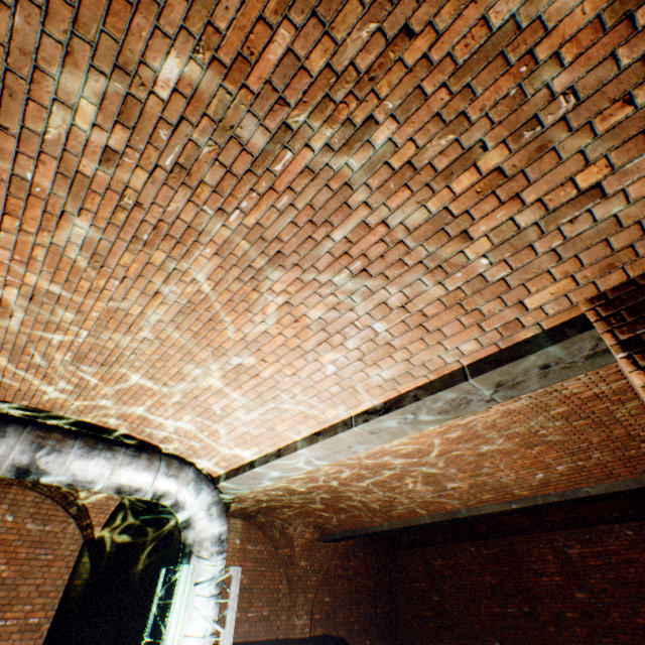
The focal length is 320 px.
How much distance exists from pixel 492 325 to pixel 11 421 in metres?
4.89

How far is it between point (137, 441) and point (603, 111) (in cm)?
559

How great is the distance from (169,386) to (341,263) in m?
2.43

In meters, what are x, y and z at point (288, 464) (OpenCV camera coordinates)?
(-0.42, 1.78, 4.06)

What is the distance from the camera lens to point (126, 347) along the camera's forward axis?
2.98 meters

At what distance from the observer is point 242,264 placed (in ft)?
7.41

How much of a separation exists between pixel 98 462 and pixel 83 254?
2893mm

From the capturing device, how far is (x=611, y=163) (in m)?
1.62

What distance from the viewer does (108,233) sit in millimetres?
2061

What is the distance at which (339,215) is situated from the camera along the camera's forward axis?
196 cm

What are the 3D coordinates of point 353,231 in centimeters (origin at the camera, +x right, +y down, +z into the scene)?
(19, -57, 203)

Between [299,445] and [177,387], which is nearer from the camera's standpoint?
[177,387]

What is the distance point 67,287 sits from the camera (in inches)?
94.8

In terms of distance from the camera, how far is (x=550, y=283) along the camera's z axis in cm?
208

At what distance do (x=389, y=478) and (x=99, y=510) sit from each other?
5.62 metres

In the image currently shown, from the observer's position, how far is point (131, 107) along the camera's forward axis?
5.04 feet

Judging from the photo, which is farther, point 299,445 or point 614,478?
point 614,478

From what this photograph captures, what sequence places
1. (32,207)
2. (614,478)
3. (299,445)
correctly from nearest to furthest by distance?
(32,207) < (299,445) < (614,478)

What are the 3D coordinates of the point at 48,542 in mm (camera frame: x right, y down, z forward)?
(-5366, 4318, 6324)

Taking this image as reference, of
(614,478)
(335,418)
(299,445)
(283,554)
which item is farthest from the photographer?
(283,554)

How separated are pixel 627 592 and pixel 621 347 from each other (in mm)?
10356

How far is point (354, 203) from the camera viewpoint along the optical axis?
1902mm

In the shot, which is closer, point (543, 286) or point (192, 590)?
point (543, 286)
